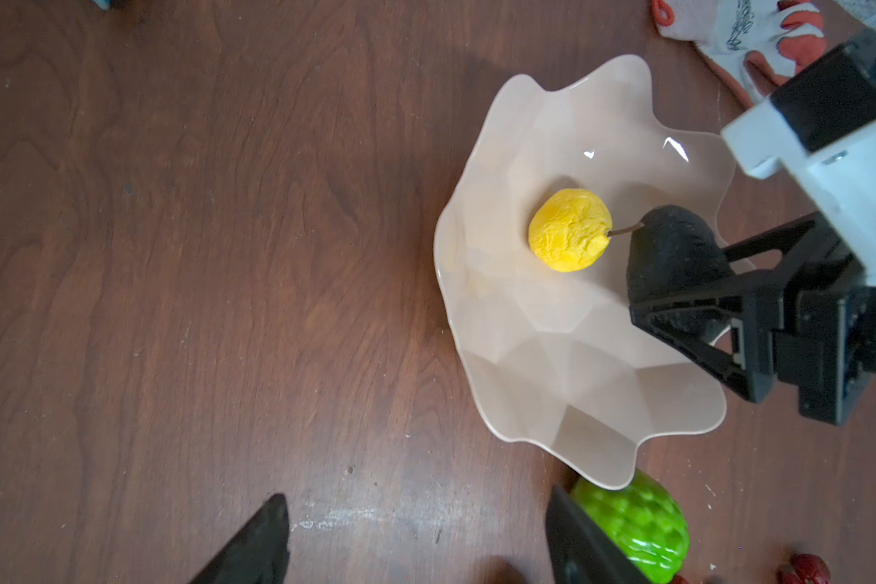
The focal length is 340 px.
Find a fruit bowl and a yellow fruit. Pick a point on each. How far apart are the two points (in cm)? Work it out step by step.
Fruit bowl: pixel (580, 387), depth ~ 25.8 cm
Yellow fruit: pixel (570, 225), depth ~ 23.0 cm
Difference across the image ~ 11.0 cm
Depth difference = 25.8 - 23.0 = 2.8 cm
Distance = sqrt(difference across the image**2 + depth difference**2) = sqrt(11.0**2 + 2.8**2) = 11.4 cm
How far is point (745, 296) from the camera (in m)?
0.16
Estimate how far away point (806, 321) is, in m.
0.15
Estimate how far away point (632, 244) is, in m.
0.24
